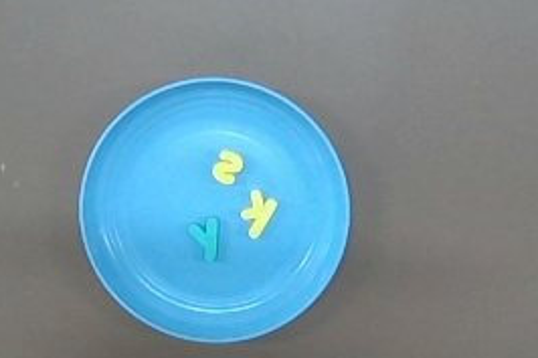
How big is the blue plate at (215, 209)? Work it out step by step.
Physical size ≈ 19.8 cm
Opposite edges: (79, 211), (348, 211)
Size in the image = 348 − 79 = 269 px
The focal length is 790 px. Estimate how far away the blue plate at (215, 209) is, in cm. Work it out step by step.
Depth = focal length × physical size ÷ size in the image = 790 × 19.8 ÷ 269 = 58.1 cm
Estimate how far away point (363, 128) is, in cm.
58.8
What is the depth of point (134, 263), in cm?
59.5
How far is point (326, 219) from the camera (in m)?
0.584
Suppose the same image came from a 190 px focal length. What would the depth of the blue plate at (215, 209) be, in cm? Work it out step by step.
Depth = focal length × physical size ÷ size in the image = 190 × 19.8 ÷ 269 = 14.0 cm
